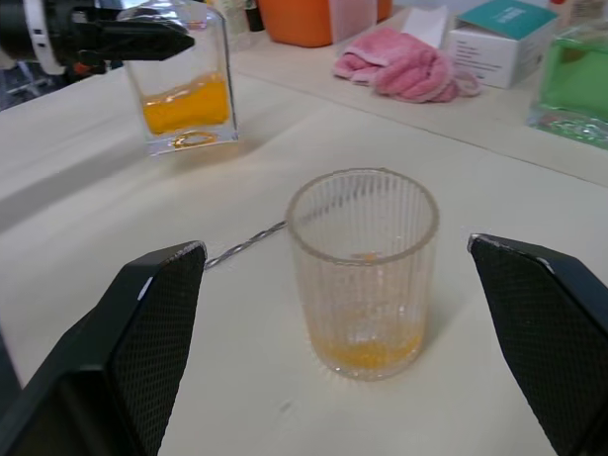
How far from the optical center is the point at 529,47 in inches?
17.13

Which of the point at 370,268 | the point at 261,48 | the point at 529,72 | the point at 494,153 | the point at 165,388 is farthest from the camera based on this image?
the point at 261,48

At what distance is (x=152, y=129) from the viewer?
390 mm

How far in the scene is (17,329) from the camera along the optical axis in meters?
0.27

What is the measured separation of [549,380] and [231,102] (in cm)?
39.3

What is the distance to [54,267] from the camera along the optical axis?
0.32m

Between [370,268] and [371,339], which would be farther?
[371,339]

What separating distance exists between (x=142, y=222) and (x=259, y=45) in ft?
1.62

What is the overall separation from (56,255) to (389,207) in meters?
0.29

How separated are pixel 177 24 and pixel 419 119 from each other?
0.26 meters

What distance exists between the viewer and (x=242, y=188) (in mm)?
369

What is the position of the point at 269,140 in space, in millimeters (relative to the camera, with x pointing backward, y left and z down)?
(-435, 39, -98)

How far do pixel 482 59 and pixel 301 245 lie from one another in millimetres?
401

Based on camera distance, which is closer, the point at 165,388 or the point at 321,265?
the point at 165,388

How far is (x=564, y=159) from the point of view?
0.34 meters

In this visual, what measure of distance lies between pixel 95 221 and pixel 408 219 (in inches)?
11.66

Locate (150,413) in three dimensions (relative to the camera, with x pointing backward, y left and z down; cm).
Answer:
(-6.8, 2.7, 3.3)

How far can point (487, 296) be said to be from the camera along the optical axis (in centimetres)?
9.6

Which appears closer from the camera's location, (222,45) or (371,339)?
(371,339)

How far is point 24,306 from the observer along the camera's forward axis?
28.6 cm

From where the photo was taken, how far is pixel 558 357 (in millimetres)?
70

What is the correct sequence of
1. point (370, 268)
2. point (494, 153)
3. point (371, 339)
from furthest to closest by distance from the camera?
point (494, 153) > point (371, 339) > point (370, 268)

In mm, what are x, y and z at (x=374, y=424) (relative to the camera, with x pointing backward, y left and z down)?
(-199, -36, 101)
